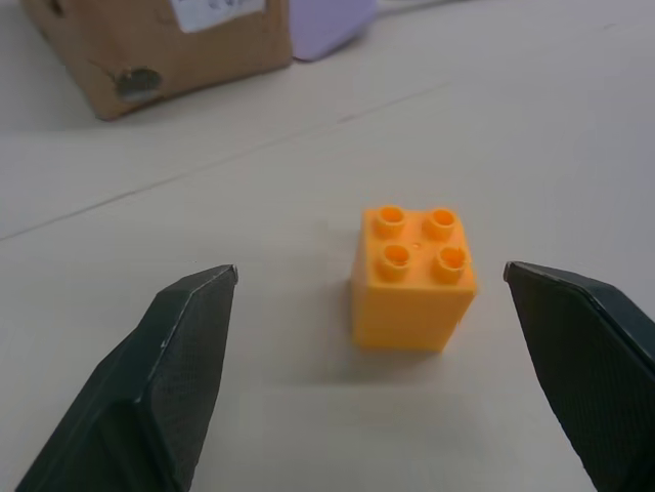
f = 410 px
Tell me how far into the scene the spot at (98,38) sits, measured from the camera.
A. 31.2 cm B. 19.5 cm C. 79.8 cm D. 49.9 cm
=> B.
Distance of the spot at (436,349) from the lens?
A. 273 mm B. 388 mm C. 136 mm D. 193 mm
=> C.
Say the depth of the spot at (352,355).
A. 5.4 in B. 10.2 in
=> A.
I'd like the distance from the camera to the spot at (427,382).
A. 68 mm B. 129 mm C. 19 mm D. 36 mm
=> B.
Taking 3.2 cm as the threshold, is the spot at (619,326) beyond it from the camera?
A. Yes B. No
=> A.
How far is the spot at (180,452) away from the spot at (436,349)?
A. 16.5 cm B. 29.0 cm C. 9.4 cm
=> C.
